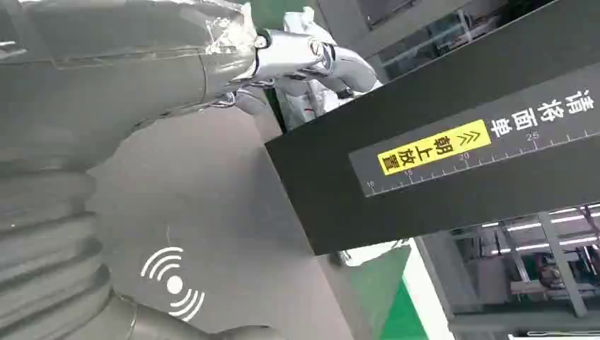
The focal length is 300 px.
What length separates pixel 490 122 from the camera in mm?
233

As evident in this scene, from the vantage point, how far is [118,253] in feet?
0.625

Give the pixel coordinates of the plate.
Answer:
(211,212)

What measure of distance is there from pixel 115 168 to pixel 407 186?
0.772 ft

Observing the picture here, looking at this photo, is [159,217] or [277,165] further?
[277,165]

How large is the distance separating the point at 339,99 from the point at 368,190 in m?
0.165

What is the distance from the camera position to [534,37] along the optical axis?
0.682 feet

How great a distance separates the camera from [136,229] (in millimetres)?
205

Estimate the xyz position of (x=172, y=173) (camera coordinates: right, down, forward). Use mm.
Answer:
(-106, 1, 241)

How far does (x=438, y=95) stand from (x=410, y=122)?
0.098 ft

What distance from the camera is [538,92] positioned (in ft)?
0.704

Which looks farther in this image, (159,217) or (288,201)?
(288,201)

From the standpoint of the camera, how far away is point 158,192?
226 mm

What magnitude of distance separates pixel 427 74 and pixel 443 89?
18mm

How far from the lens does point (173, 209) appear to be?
9.13 inches

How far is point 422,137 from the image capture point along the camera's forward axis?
0.852 ft

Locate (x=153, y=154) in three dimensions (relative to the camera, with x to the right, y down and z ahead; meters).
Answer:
(-0.117, -0.013, 0.233)
